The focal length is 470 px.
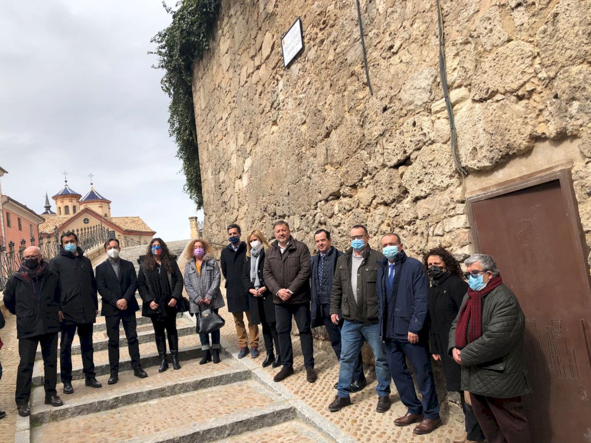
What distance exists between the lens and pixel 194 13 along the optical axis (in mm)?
9234

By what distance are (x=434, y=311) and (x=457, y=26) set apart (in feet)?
7.08

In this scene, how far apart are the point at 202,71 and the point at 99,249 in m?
9.51

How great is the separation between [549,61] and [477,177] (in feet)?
3.03

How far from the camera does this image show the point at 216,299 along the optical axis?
5809 millimetres

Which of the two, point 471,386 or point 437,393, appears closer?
point 471,386

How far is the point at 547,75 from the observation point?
9.50 ft

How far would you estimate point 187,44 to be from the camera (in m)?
10.1

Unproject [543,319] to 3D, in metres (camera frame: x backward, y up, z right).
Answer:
(-3.04, -0.63, 1.61)

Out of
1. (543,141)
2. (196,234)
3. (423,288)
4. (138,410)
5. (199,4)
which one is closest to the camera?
(543,141)

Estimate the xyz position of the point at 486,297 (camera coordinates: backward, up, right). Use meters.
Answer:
(-2.94, -0.47, 1.20)

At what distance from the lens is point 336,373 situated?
487cm

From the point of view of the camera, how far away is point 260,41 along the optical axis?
712 cm

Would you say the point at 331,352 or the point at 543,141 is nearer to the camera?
the point at 543,141

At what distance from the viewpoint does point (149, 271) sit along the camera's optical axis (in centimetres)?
562

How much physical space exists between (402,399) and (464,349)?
1.03 meters

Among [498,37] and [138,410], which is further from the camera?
[138,410]

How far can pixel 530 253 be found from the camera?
3096mm

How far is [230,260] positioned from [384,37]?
315 cm

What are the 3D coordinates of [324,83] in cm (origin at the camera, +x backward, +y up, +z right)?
(-552, 163, 34)

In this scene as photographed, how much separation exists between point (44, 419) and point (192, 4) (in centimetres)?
774

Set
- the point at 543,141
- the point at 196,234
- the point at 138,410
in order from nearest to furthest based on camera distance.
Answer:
the point at 543,141, the point at 138,410, the point at 196,234

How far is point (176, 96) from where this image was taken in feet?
37.4
